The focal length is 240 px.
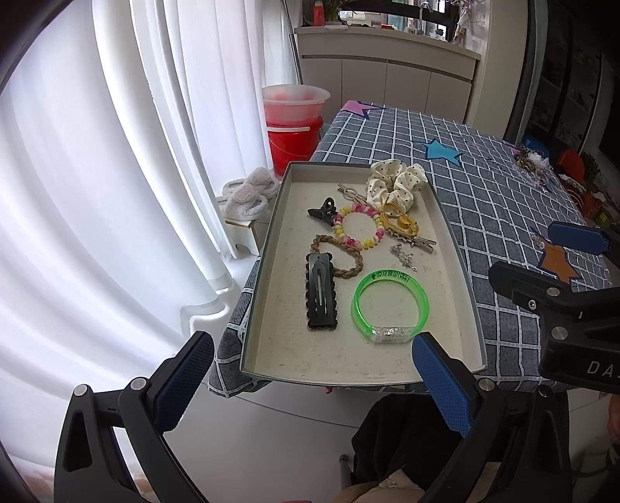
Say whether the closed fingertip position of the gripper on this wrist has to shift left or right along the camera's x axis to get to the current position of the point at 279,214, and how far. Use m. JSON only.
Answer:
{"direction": "left", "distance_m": 0.041}

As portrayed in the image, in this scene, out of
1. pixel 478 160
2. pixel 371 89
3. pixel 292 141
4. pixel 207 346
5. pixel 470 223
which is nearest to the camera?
pixel 207 346

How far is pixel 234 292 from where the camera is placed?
90.4cm

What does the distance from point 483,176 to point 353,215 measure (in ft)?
1.097

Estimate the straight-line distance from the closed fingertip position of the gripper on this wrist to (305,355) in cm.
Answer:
8.9

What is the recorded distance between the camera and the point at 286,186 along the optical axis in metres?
0.321

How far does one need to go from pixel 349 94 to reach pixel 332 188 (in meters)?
1.440

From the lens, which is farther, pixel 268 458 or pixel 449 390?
pixel 268 458

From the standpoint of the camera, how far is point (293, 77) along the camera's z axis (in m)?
1.203

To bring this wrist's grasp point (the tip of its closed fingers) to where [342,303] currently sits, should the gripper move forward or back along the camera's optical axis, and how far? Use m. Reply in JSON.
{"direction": "forward", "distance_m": 0.103}

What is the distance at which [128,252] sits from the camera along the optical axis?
0.410 metres

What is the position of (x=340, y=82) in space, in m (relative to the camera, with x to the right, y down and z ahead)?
(0.183, -1.215, 1.244)

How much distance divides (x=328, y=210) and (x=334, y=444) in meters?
0.686

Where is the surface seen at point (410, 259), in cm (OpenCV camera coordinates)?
(11.1, -0.6, 25.7)

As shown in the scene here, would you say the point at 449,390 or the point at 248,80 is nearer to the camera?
the point at 449,390

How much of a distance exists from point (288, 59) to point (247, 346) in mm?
1623

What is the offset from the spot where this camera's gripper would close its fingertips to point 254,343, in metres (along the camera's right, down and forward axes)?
(-0.052, 0.036, 0.073)

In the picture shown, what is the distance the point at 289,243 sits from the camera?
282mm

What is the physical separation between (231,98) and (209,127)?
0.158 m

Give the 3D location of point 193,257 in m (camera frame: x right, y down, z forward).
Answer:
(-0.371, -0.023, 0.682)

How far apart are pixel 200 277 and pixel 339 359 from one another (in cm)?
61.9

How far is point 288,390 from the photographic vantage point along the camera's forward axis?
688 millimetres

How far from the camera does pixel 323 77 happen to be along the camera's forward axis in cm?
123.6

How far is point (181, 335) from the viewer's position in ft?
2.204

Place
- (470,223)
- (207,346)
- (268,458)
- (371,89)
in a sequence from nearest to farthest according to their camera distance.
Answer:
(207,346) → (470,223) → (268,458) → (371,89)

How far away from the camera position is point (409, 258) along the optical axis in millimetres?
258

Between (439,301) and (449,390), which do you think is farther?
(439,301)
